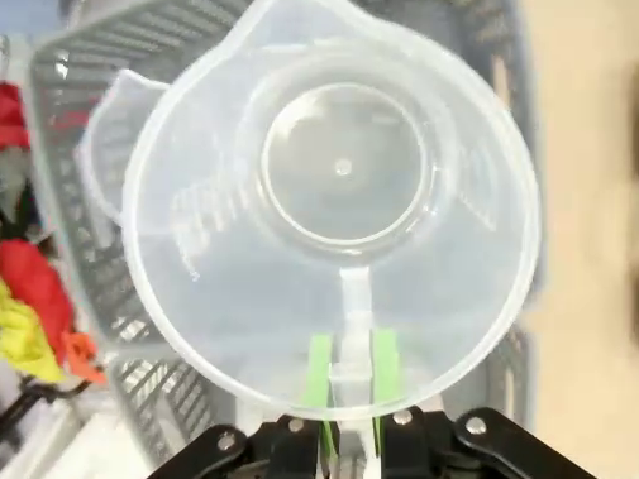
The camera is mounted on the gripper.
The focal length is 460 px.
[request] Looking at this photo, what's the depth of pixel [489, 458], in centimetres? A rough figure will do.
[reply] 9 centimetres.
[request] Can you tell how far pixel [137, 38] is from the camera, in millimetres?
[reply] 289 millimetres.
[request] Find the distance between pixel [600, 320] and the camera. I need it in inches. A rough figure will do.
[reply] 15 inches.
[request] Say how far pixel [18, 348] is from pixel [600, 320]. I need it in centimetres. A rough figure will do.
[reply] 159 centimetres.
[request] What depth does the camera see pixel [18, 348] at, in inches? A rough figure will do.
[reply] 51 inches.
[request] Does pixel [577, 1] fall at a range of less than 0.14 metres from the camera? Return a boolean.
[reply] False
